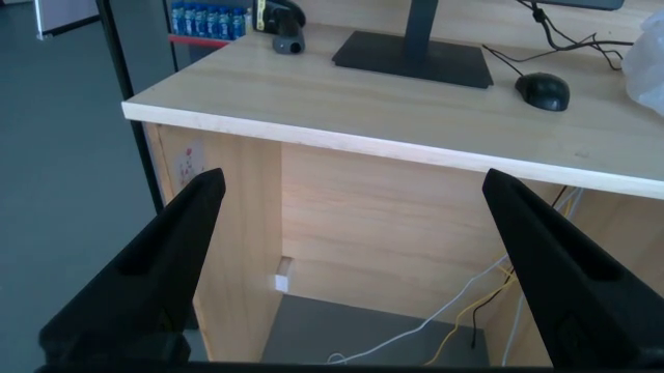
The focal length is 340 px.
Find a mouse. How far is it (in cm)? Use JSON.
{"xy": [543, 88], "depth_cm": 41.4}
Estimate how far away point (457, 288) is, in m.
1.07
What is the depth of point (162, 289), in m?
0.08
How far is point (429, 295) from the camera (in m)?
1.12
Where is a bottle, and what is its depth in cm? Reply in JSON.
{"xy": [224, 19], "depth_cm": 132.3}
